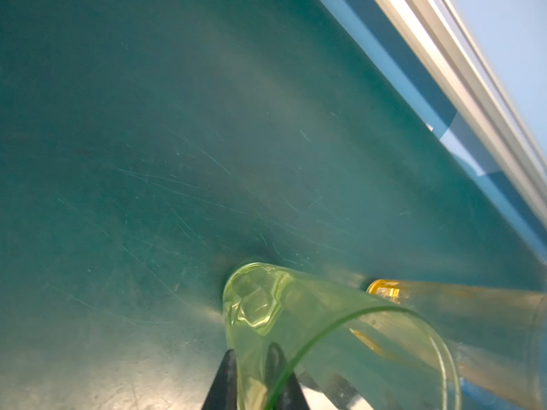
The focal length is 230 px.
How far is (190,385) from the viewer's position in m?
0.17

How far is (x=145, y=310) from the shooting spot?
0.534ft

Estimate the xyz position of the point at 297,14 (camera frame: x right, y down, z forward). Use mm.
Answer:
(24, -186, 253)

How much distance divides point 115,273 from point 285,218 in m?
0.15

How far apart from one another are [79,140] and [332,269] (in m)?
0.25

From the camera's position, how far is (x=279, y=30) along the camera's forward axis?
0.24 m

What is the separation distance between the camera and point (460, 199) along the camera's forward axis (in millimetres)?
400

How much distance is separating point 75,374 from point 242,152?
0.20m

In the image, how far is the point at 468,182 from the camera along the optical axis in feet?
1.36

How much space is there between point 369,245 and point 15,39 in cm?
34.8

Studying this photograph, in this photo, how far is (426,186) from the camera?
35.4 cm

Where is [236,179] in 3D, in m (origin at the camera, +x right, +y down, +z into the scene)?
(-0.034, -0.020, 0.206)

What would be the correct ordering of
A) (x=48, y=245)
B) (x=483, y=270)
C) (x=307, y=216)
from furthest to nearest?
(x=483, y=270) > (x=307, y=216) > (x=48, y=245)

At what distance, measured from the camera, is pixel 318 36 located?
26.6 centimetres

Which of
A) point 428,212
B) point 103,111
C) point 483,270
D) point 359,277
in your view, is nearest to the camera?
point 103,111

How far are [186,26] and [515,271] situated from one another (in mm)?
687

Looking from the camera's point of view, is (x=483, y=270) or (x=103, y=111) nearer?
(x=103, y=111)

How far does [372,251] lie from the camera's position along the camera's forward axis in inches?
11.38

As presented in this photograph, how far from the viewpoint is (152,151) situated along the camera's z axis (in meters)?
0.17

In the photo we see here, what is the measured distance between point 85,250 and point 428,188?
0.41 meters

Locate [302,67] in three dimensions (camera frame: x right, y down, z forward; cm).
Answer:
(2.9, -13.4, 25.2)

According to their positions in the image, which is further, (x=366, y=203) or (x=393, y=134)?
(x=393, y=134)

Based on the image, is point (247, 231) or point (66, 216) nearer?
point (66, 216)
